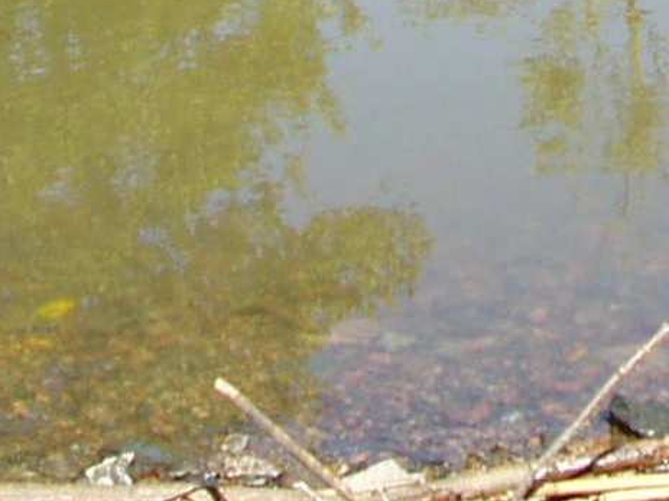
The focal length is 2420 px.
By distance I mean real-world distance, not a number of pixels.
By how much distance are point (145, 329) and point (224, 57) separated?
2104 millimetres

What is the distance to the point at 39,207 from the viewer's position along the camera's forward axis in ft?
18.1

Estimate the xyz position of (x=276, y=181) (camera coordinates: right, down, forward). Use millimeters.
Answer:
(-131, -162, 5708)

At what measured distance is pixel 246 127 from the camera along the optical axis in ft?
20.0

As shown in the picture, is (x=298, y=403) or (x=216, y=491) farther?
(x=298, y=403)

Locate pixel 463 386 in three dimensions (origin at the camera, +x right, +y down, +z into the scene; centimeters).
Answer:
(24, 25, 448)

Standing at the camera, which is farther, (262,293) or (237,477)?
(262,293)

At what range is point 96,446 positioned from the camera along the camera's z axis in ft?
13.9

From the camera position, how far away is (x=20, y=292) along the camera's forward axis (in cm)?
498

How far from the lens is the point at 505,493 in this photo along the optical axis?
3294 millimetres

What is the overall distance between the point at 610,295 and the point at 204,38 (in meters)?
2.32

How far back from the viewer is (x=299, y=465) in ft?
13.5

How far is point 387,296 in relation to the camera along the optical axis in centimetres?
492

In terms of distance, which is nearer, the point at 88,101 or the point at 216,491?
the point at 216,491

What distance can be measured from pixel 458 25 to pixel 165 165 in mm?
1522

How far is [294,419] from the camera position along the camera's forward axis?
435 cm

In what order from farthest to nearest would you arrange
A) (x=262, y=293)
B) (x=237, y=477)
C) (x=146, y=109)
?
(x=146, y=109) → (x=262, y=293) → (x=237, y=477)

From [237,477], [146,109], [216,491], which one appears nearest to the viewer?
[216,491]

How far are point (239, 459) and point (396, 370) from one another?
1.73 feet

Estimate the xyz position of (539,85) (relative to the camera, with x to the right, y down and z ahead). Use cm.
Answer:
(55, -44, 648)

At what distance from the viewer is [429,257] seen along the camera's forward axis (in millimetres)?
5188

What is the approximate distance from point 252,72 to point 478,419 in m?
2.43

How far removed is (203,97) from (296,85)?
265mm
